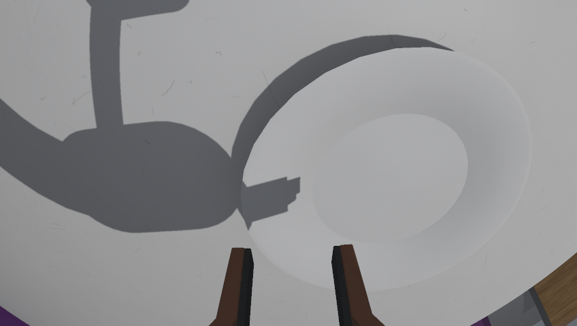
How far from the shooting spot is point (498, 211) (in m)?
0.145

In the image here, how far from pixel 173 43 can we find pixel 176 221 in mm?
108

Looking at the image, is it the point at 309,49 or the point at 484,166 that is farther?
the point at 484,166

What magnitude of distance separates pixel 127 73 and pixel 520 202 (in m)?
0.249

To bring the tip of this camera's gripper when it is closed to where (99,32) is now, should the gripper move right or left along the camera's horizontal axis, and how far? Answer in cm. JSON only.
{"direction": "left", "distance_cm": 8.7}

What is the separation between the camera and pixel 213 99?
128mm

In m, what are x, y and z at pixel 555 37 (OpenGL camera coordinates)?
(0.137, 0.065, -0.100)

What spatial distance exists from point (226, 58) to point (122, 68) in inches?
1.99

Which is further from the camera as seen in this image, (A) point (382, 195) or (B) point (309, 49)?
(A) point (382, 195)

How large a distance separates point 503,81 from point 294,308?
0.223m

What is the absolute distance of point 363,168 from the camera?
14.4cm

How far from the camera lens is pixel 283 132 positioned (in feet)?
0.390

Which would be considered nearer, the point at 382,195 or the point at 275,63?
the point at 275,63

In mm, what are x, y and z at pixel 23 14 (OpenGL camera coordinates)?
(-136, 76, -97)

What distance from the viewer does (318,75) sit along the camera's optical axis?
12.2cm

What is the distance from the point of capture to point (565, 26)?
0.096 m

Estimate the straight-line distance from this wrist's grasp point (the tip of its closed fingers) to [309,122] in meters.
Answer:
0.052

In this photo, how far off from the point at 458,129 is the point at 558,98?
0.076m

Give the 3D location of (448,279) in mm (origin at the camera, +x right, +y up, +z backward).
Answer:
(133, -97, -212)

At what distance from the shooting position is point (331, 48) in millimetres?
115

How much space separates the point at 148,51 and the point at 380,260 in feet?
0.573

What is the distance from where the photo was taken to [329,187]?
0.494 feet

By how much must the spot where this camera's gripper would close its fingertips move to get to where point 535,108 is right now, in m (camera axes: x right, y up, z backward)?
(0.135, 0.065, -0.016)

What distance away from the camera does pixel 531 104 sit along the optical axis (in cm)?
12.3
